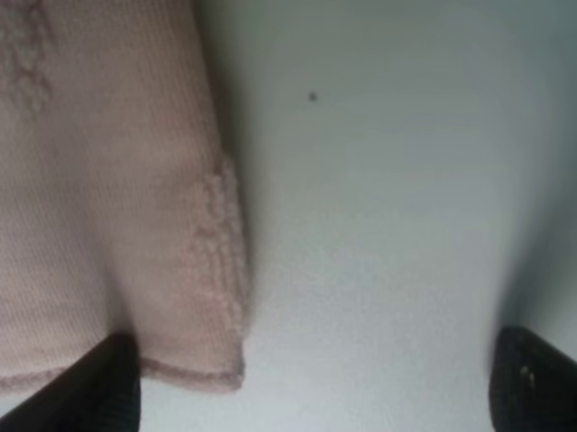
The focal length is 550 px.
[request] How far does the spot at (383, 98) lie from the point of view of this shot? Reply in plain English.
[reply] Roughly 10.4cm from the viewpoint.
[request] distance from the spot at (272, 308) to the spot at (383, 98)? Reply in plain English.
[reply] Just about 5.1cm.
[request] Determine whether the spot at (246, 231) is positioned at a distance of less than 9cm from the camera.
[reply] No
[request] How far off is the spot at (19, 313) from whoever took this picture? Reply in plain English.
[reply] Depth: 11.9cm.
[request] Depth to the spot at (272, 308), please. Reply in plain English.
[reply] It's 12.2cm away.
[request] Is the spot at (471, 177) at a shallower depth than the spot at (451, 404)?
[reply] Yes
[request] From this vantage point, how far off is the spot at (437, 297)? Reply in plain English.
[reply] It's 12.0cm away.
